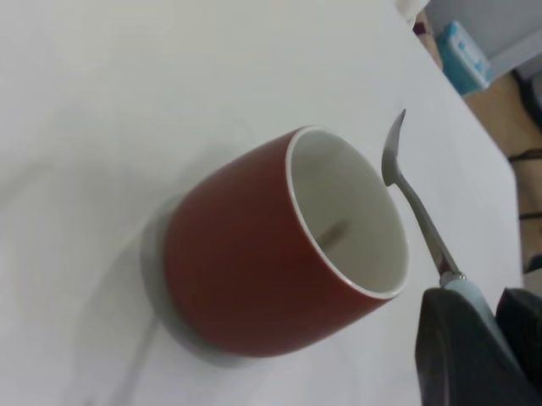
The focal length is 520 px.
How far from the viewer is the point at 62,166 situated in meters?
0.228

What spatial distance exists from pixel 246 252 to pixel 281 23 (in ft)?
0.933

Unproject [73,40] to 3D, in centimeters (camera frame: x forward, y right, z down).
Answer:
(25.8, -10.0, -8.3)

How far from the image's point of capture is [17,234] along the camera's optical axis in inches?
7.97

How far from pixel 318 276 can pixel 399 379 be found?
191 mm

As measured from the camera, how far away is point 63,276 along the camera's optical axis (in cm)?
20.9

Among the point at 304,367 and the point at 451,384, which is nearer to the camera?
the point at 451,384

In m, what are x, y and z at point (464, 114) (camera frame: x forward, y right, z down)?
(0.696, 0.250, -0.126)

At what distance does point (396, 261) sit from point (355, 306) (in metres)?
0.041

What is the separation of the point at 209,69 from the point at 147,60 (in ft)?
0.160

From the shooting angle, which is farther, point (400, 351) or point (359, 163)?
point (400, 351)

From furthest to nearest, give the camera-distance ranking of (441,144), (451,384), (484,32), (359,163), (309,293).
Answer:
1. (484,32)
2. (441,144)
3. (359,163)
4. (309,293)
5. (451,384)

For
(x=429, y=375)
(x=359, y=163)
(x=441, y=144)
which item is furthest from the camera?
(x=441, y=144)

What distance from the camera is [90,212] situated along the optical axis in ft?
0.752

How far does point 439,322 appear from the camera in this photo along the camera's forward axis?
10.7 centimetres

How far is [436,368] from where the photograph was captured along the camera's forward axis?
0.110m

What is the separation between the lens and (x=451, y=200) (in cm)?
53.9

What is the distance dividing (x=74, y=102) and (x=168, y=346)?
121 mm

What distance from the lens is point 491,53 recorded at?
4.855ft

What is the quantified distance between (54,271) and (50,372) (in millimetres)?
39

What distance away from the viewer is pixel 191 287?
8.69 inches

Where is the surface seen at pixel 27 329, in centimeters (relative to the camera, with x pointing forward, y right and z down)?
(19.2, -9.1, 4.4)

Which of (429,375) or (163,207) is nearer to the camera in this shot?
(429,375)
